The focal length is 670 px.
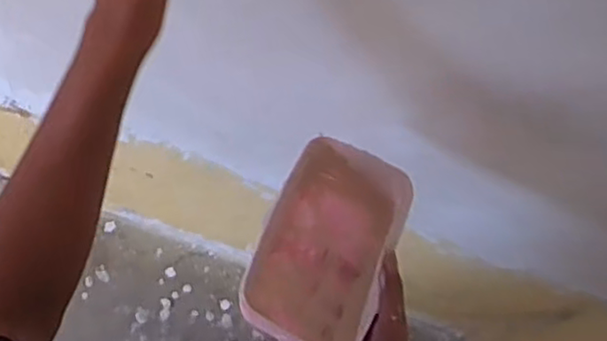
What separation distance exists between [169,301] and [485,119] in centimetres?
106.9

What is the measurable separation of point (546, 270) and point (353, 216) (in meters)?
0.571

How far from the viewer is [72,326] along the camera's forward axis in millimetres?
1513

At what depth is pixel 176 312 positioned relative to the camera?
1607 millimetres

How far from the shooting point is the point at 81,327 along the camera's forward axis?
60.01 inches

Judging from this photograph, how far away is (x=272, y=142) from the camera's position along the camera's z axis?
969 mm

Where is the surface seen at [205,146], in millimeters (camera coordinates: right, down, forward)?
(-154, -37, 1025)

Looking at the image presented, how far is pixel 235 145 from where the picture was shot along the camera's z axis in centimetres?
99.6

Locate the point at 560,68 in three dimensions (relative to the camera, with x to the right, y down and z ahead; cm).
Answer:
(22.6, -9.6, 66.7)

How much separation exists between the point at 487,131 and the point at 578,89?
0.100 metres

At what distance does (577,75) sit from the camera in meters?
0.664

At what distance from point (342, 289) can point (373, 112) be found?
0.222 metres

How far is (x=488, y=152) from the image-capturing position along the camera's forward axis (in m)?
0.788

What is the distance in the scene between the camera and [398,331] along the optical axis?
1.980ft

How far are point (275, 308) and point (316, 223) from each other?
0.328 feet

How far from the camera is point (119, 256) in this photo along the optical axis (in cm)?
158.6

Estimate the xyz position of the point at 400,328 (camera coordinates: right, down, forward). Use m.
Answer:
(0.073, 0.128, 0.601)
